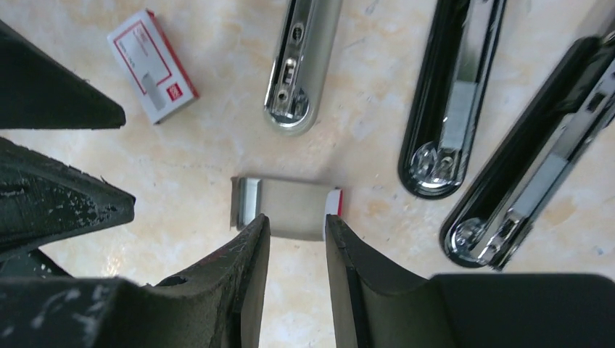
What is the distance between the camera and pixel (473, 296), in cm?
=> It's 3.3 cm away.
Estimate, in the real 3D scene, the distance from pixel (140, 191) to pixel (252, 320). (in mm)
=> Best guess: 192 mm.
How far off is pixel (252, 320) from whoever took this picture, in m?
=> Looks like 0.095 m.
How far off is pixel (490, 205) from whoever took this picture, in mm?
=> The camera is 192 mm from pixel (490, 205).
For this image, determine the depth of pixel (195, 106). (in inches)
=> The camera is 9.0 in from pixel (195, 106).
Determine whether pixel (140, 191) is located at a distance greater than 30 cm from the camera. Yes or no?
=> no
